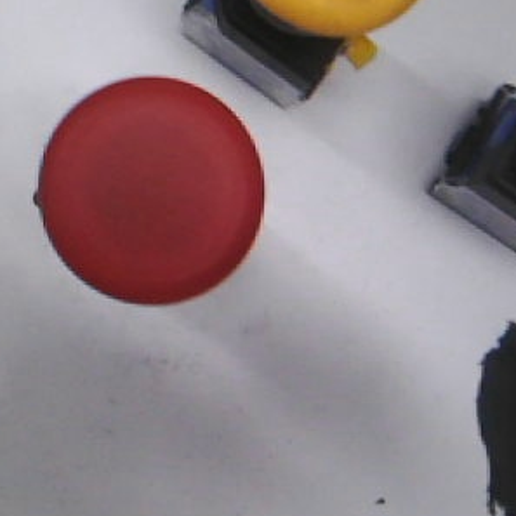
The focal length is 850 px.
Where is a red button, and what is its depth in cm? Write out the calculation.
Position in the image: (150, 200)
Endpoints: (71, 111), (230, 270)
Size in the image = sqrt((230 - 71)^2 + (270 - 111)^2) = 225 px
Real size ≈ 3.8 cm
Distance from the camera = focal length * real size / size in the image = 850 * 3.8 / 225 = 14.4 cm
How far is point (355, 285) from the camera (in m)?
0.219
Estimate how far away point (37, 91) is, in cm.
21.6
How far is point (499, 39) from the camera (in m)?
0.227
